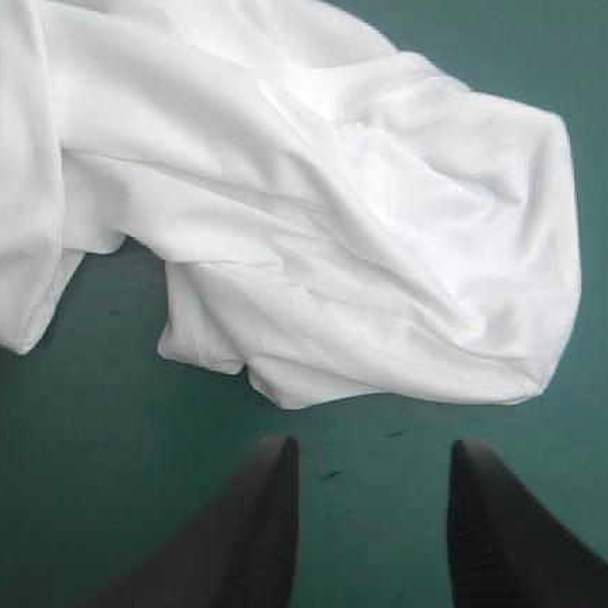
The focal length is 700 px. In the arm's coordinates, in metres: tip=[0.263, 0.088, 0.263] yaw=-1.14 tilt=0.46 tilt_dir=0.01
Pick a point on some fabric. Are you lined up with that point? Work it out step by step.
Fabric: pixel (357, 217)
Spot straight below the gripper: (288, 405)
Error right in the picture ≈ 0.026 m
Error up in the picture ≈ 0.079 m
Picture right, in the arm's axes = (cos(yaw), sin(yaw)) = (cos(-1.14), sin(-1.14)) = (0.418, -0.909)
Picture up, in the arm's axes = (-sin(yaw), cos(yaw)) = (0.909, 0.418)
Move = error right * picture right + error up * picture up = 0.026 * (0.418, -0.909) + 0.079 * (0.909, 0.418) = (0.083, 0.009) m
New position = tip + move = (0.263, 0.088) + (0.083, 0.009) = (0.346, 0.097) m
Distance to move = sqrt(0.083^2 + 0.009^2) = 0.083 m
Lined up (within 0.02 m)? 0.083 >= 0.02, so no
